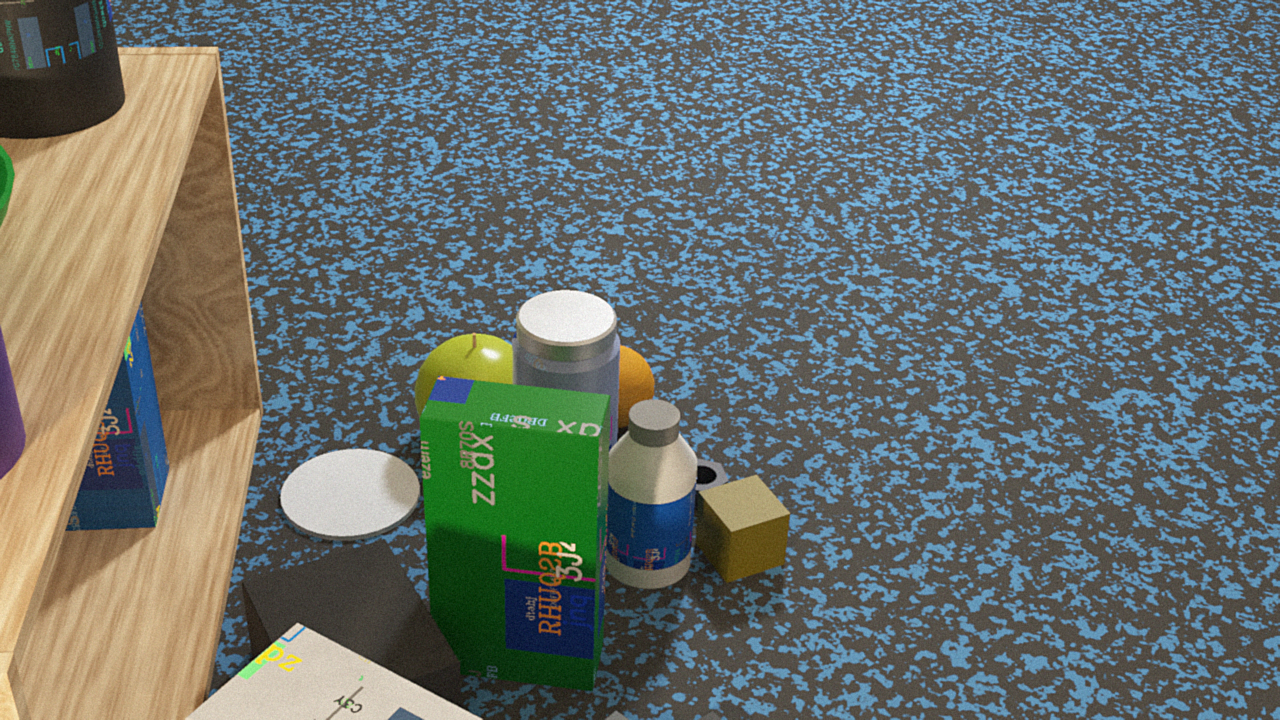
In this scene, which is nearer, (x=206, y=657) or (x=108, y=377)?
(x=108, y=377)

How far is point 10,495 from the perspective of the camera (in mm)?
597

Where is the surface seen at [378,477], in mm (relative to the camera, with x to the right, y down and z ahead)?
(-173, 78, 1038)

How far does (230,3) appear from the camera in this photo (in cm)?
170.7

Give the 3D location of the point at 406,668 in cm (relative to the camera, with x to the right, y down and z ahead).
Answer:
(-12.3, 16.3, 82.8)

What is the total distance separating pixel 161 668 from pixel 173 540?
0.110m

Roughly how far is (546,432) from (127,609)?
304mm

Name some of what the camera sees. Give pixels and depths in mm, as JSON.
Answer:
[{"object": "coaster", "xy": [350, 494], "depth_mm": 1022}, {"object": "bottle", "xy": [650, 499], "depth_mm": 924}]

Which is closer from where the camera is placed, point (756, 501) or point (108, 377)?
point (108, 377)

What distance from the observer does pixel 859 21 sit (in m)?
1.729

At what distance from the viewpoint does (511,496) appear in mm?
819

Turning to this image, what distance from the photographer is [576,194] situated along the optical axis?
1.378 m

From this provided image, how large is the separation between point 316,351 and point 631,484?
0.345m

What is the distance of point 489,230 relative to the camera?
1.320 m

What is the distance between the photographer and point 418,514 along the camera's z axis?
1.014m

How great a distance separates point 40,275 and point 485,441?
0.744ft

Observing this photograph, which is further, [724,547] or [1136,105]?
[1136,105]

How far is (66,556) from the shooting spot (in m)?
0.955
